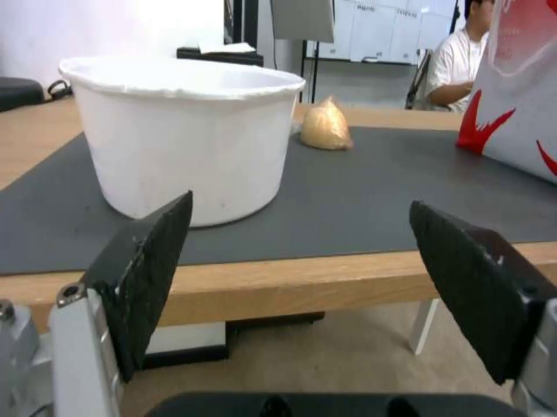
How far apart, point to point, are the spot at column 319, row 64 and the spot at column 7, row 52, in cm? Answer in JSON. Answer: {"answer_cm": 270.0}
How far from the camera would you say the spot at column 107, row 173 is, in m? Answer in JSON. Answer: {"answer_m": 0.241}
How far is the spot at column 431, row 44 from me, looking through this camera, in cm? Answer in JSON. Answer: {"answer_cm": 303.2}
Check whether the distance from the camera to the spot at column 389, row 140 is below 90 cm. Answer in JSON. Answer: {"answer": true}
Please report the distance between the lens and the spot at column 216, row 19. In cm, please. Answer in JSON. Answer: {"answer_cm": 75.0}
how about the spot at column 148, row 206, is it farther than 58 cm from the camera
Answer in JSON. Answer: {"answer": false}
